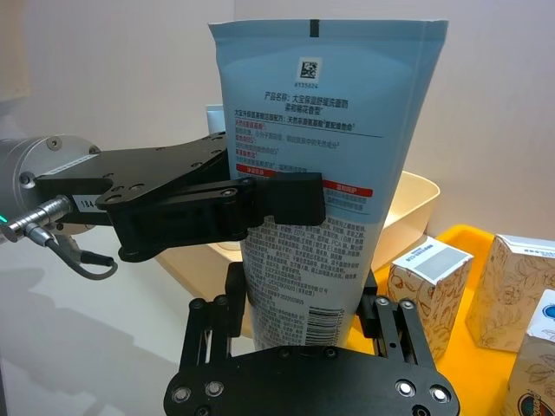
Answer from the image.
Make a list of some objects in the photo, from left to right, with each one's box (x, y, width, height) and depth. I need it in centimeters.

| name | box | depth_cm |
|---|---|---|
| beige plastic bin | [157, 171, 283, 164] | 32.7 |
| yellow plastic tray | [348, 225, 168, 191] | 28.1 |
| brown patterned box | [388, 237, 85, 123] | 23.3 |
| brown patterned box | [467, 235, 88, 117] | 27.5 |

